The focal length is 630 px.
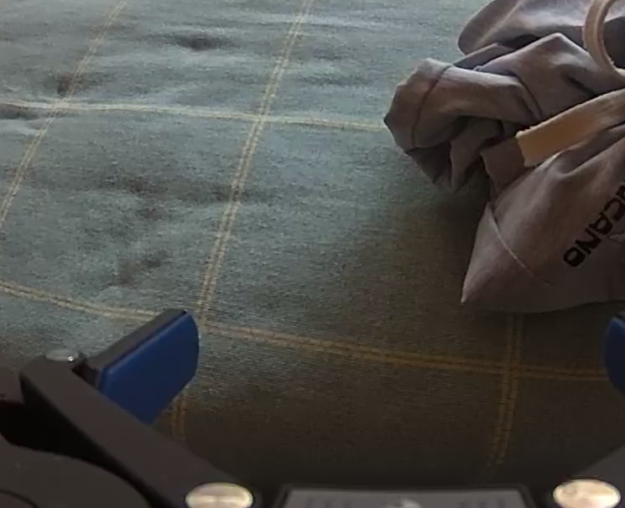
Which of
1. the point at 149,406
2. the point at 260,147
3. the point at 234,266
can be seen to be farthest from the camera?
the point at 260,147

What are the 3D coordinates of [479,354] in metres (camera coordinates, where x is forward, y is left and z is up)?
(0.294, -0.079, -0.050)

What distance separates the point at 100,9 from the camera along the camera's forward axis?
0.484 m

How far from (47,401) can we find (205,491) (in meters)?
0.032

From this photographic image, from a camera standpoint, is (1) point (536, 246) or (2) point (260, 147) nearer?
(1) point (536, 246)

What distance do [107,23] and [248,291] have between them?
0.285 m

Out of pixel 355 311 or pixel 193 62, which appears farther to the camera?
pixel 193 62

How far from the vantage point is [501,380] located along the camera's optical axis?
28.7cm

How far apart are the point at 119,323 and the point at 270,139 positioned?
14.3cm

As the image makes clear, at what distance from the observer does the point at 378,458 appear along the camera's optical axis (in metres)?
0.280

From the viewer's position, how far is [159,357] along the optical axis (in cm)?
13.1

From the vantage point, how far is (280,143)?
37.7 centimetres

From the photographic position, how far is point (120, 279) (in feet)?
1.131

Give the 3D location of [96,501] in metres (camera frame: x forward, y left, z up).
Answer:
(0.064, 0.025, -0.028)

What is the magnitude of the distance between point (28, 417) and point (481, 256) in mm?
206

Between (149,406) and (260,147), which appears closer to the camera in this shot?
(149,406)

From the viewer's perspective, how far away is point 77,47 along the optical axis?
1.507 ft

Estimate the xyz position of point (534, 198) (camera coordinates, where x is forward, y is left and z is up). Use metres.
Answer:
(0.243, -0.090, 0.022)

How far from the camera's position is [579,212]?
0.752 feet

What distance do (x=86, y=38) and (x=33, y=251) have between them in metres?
0.201

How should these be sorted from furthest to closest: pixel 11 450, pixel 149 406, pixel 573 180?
pixel 573 180
pixel 149 406
pixel 11 450

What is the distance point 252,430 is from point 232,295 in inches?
2.84

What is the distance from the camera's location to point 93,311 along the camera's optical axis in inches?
13.15
